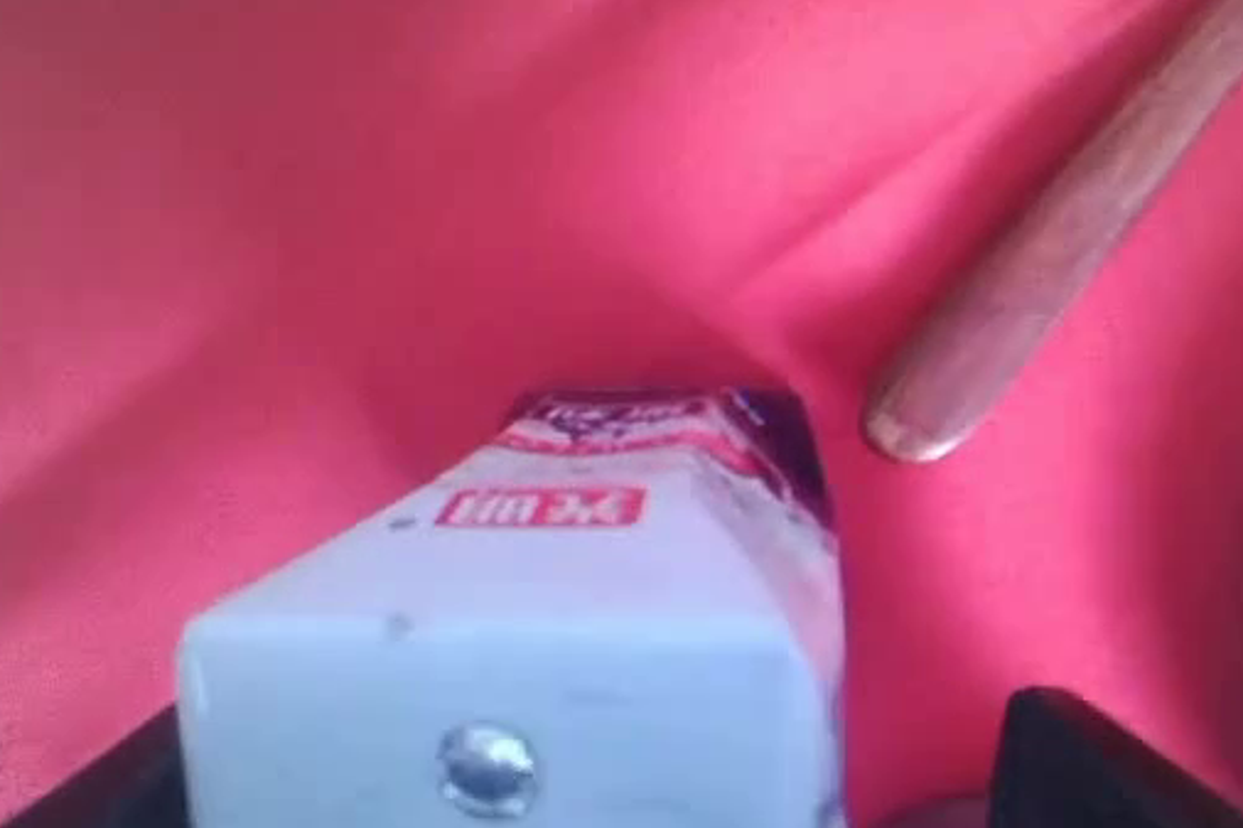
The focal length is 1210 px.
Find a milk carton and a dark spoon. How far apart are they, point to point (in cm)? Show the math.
Milk carton: pixel (561, 733), depth ≈ 8.1 cm
Dark spoon: pixel (1099, 217), depth ≈ 16.3 cm
Gap across the image ≈ 8.3 cm
Depth gap = 16.3 - 8.1 = 8.2 cm
Distance = √(gap across the image² + depth gap²) = √(8.3² + 8.2²) = 11.7 cm
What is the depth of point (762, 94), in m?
0.169
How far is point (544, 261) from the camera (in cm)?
17.6
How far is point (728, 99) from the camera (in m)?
0.169
